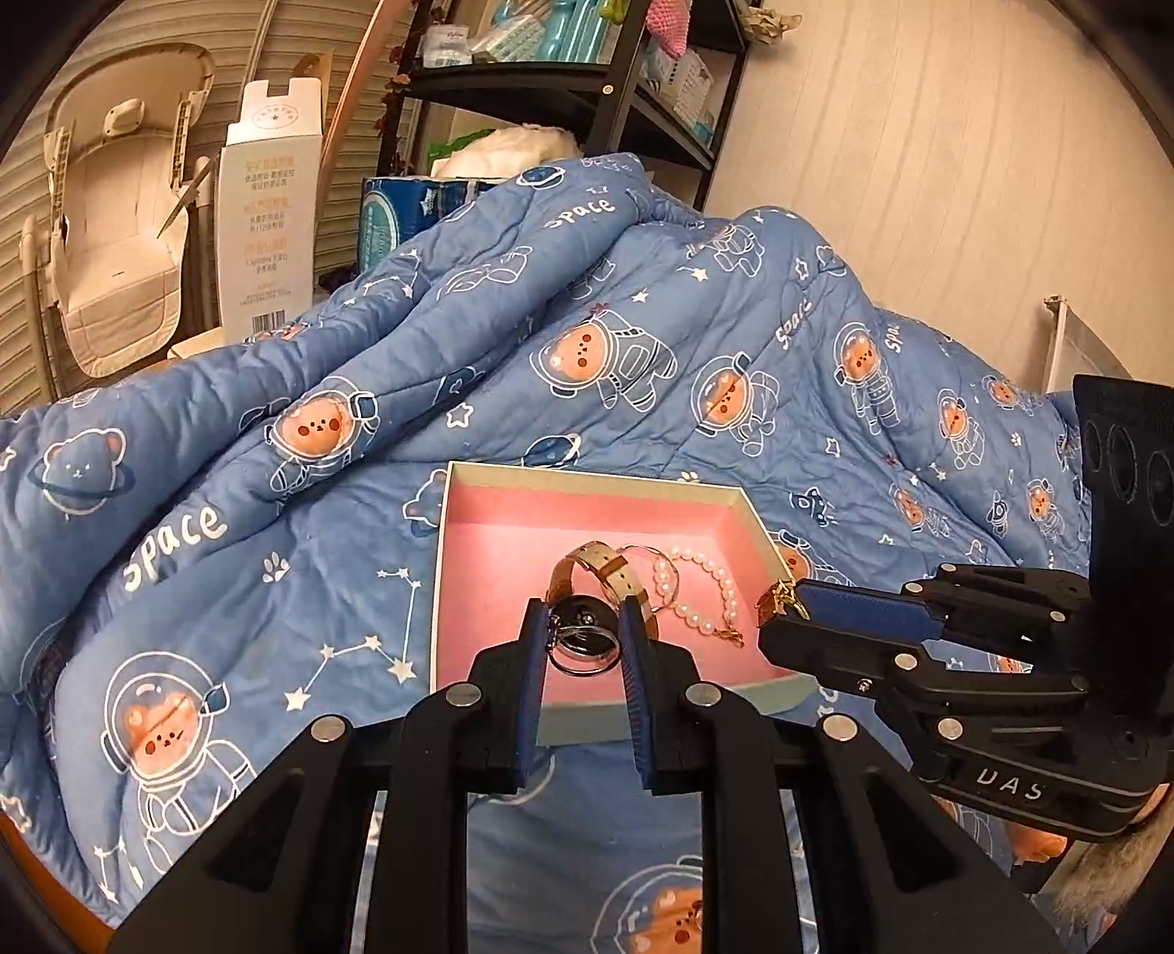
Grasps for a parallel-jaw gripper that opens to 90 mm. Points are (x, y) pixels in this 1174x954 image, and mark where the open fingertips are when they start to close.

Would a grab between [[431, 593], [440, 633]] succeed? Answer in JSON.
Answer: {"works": false, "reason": "too_narrow"}

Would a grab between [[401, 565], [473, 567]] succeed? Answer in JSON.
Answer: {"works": true}

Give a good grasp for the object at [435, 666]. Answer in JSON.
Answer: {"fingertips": [[411, 611], [460, 614]]}

